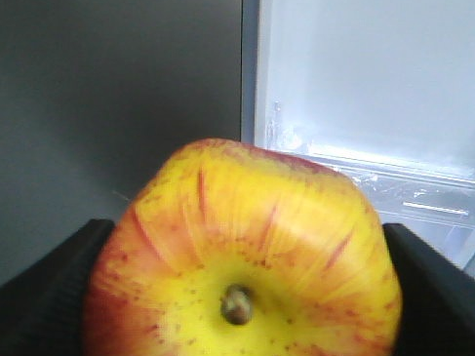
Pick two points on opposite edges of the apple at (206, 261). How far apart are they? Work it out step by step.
Real size ≈ 6.2 cm
Opposite edges: (96, 261), (390, 261)
Apparent size = 390 − 96 = 294 px
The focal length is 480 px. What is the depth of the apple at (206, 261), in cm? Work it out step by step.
Distance from the camera = focal length × real size ÷ apparent size = 480 × 6.2 ÷ 294 = 10.1 cm
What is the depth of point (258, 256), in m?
0.09
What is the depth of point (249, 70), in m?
0.53
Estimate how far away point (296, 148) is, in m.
0.61
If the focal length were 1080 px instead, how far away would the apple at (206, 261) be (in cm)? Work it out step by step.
Distance from the camera = focal length × real size ÷ apparent size = 1080 × 6.2 ÷ 294 = 22.8 cm
